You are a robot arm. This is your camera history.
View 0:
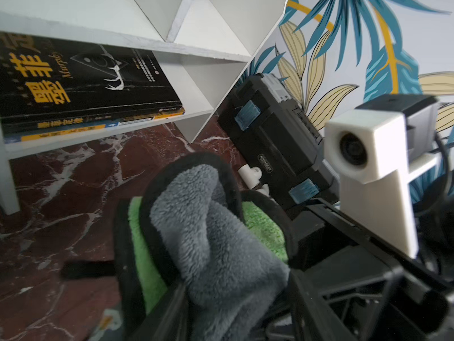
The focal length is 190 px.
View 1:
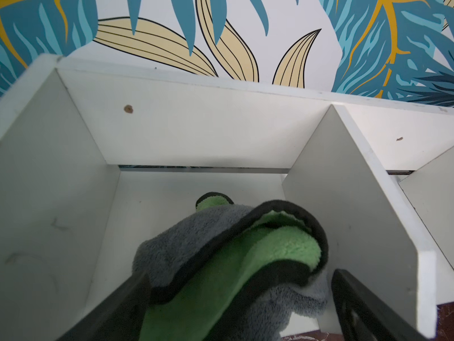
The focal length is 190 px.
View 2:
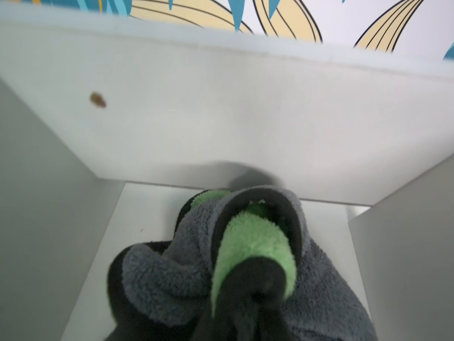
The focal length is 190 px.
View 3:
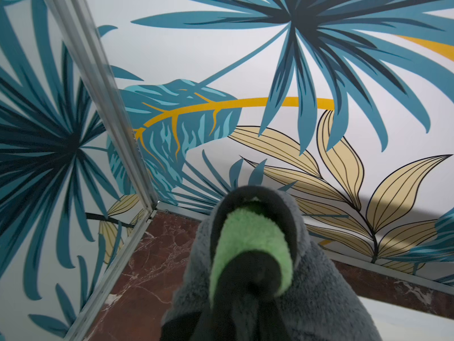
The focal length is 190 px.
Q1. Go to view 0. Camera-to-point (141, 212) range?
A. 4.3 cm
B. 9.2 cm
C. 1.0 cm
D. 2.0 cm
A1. B

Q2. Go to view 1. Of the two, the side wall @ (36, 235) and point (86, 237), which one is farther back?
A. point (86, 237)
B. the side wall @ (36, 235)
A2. A

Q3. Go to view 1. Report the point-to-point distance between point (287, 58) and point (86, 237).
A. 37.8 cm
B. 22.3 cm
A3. A

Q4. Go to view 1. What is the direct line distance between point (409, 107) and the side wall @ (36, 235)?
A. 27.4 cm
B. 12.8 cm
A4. A

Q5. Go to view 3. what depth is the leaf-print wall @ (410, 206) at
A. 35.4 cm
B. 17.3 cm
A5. A

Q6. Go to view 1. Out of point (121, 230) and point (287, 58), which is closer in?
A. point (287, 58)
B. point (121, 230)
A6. B

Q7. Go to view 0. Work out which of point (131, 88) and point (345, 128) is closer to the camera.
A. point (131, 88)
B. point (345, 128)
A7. B

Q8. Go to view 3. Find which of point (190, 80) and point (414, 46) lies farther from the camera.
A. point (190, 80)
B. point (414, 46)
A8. A

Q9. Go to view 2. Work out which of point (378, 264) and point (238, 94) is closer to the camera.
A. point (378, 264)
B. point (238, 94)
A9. B

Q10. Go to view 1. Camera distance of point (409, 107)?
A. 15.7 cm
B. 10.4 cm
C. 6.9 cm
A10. A

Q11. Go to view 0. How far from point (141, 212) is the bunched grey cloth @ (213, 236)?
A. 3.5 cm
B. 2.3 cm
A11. A

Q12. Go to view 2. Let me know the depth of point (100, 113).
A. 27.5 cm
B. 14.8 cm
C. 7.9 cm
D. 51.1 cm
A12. C

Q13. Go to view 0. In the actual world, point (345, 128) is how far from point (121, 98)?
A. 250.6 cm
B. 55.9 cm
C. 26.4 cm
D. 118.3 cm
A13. C

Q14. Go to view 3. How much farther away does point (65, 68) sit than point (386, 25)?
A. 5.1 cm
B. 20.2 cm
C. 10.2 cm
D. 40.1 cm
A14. C

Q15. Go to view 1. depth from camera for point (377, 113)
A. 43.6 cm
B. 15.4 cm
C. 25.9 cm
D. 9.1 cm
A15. B

